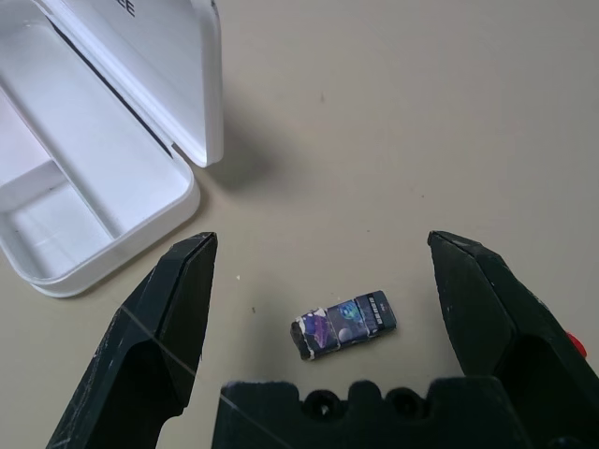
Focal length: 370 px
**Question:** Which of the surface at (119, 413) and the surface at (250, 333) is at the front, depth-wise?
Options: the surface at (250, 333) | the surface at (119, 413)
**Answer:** the surface at (119, 413)

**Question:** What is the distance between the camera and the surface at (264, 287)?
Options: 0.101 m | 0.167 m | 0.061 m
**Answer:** 0.167 m

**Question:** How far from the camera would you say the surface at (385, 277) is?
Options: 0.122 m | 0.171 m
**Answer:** 0.171 m

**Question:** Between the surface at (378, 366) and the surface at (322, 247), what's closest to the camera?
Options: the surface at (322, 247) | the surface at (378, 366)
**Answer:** the surface at (378, 366)

